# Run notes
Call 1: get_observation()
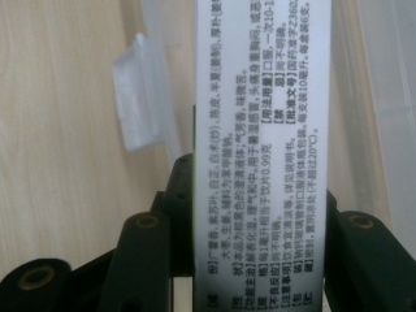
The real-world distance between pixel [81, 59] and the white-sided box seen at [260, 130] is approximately 25cm.
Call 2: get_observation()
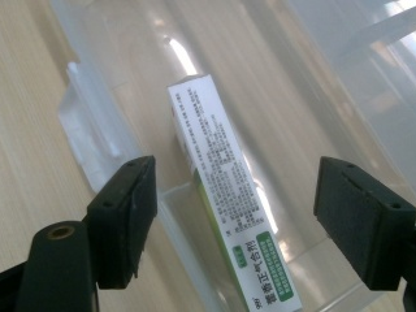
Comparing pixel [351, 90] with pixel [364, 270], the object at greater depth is pixel [351, 90].
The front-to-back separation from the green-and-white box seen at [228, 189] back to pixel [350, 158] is 11cm.
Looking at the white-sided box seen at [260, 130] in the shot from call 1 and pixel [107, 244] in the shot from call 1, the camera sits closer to the white-sided box seen at [260, 130] in the shot from call 1.
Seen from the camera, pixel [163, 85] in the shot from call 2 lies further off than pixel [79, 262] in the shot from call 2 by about 21cm.
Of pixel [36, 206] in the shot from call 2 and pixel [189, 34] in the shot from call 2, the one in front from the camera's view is pixel [36, 206] in the shot from call 2.
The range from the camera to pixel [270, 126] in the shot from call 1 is 7cm.
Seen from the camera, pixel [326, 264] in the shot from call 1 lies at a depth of 7cm.
